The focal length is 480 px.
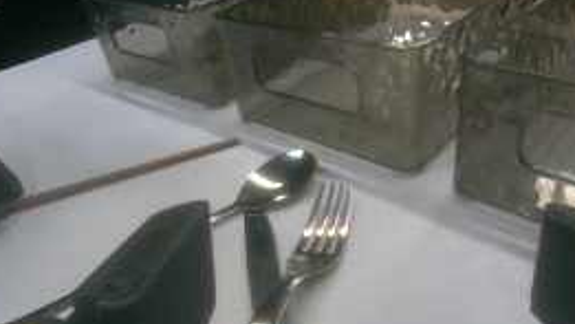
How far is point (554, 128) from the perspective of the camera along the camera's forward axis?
0.263 m

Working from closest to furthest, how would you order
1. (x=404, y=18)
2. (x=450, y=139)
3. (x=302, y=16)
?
(x=450, y=139) → (x=302, y=16) → (x=404, y=18)

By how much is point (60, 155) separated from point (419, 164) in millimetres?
251

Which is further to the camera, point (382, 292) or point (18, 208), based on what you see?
point (18, 208)

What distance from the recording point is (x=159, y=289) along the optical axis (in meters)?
0.074

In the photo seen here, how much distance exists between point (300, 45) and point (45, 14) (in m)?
0.463

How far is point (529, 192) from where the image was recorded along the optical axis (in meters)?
0.219

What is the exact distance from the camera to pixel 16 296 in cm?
23.9

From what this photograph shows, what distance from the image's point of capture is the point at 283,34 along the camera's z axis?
11.21 inches

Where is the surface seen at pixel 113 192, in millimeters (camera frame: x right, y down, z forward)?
(-107, 20, 306)

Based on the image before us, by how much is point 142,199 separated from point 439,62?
18.8cm

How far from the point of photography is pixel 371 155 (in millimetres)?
286

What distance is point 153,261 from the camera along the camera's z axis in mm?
77

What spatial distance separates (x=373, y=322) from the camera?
19.3 centimetres

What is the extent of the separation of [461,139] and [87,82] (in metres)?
0.365

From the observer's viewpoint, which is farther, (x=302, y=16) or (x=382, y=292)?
(x=302, y=16)

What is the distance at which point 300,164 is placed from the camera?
28.5 cm

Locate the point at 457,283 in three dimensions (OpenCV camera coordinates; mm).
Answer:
(76, 54, 204)

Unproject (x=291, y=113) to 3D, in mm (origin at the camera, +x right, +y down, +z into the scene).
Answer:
(4, -31, 317)

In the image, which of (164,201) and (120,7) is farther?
(120,7)

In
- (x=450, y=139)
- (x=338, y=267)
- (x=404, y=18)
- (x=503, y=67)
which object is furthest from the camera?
(x=404, y=18)

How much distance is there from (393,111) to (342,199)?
0.184ft

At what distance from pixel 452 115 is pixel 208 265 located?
0.741ft
